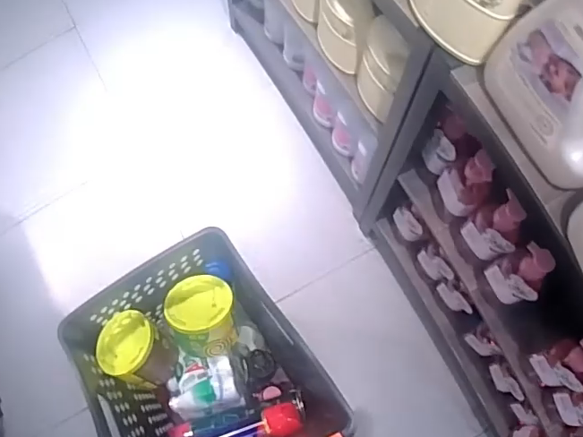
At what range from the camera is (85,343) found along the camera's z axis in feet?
3.346

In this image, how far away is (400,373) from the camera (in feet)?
4.673

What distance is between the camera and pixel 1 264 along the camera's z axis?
153.3 cm

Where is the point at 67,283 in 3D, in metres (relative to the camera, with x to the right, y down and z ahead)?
(-0.649, 0.178, 1.508)

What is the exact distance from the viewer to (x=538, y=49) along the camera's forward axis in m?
0.580

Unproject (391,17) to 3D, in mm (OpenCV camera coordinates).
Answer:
(158, -324, 838)

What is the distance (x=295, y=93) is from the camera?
1566 millimetres

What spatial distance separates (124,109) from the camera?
168.0 cm

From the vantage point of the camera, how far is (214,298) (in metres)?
1.061

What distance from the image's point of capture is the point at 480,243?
0.972 metres

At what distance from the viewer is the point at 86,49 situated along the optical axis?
172.3 centimetres

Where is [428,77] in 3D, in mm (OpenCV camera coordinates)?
(210, -221, 826)
